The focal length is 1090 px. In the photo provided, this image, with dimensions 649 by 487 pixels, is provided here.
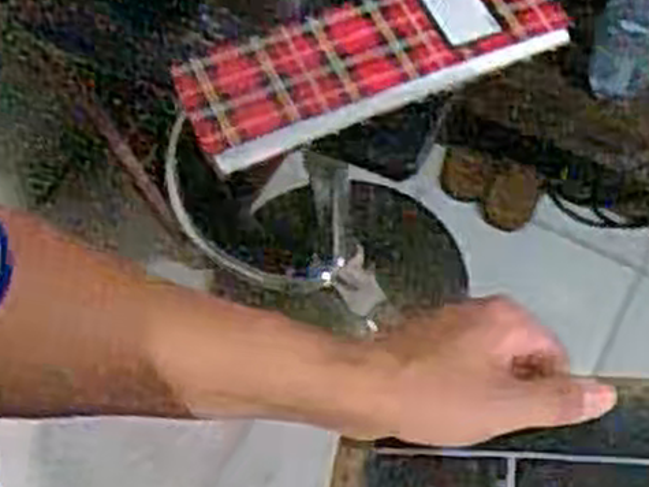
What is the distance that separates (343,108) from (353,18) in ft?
0.296

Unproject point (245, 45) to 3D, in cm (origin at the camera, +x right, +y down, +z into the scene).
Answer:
(-6.3, -15.9, 87.8)

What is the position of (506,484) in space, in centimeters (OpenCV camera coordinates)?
(9.0, 11.8, 53.9)

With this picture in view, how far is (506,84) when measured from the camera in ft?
5.089

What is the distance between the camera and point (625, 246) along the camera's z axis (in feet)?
5.476

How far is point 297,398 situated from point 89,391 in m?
0.095

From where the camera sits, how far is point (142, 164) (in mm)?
1447

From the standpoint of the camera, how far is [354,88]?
0.848 meters

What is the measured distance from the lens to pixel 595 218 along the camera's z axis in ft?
5.459

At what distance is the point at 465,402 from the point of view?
21.15 inches

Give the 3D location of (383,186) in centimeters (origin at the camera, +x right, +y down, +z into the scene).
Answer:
(9.6, -9.3, 177.1)

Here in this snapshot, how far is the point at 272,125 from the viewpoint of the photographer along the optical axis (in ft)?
2.814

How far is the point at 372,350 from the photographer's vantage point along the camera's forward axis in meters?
0.539

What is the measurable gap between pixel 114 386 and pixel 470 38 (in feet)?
1.587

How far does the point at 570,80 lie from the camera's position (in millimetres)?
1524
